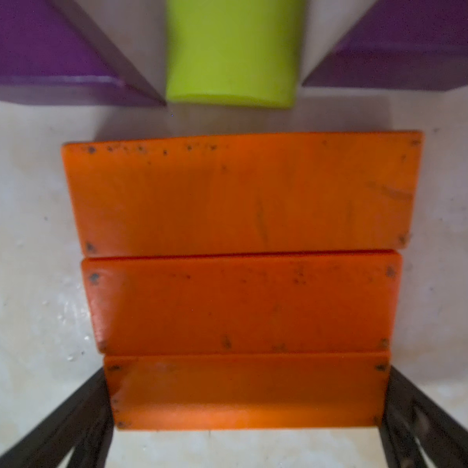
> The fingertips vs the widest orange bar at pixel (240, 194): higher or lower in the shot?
lower
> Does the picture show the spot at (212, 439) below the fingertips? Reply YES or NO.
YES
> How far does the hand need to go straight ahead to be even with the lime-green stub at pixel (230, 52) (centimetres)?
0.7 centimetres
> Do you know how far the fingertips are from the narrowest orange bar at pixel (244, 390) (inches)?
0.5 inches
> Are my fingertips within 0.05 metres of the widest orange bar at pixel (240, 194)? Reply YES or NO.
NO
